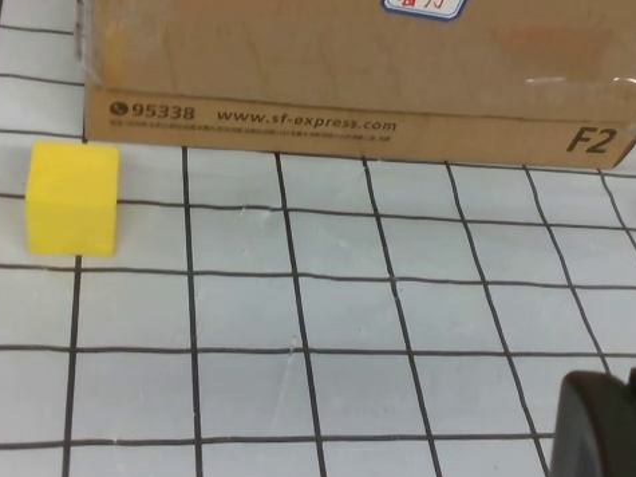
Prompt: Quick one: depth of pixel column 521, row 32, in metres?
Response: 0.383 metres

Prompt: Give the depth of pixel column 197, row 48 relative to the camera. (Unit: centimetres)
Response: 36.2 centimetres

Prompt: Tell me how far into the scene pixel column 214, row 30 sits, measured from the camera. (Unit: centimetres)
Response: 35.5 centimetres

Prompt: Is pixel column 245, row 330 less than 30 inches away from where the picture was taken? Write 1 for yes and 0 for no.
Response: 1

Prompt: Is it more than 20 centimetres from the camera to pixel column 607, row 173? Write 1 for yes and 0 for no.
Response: 1

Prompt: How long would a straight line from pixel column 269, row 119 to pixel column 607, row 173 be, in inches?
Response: 8.4 inches

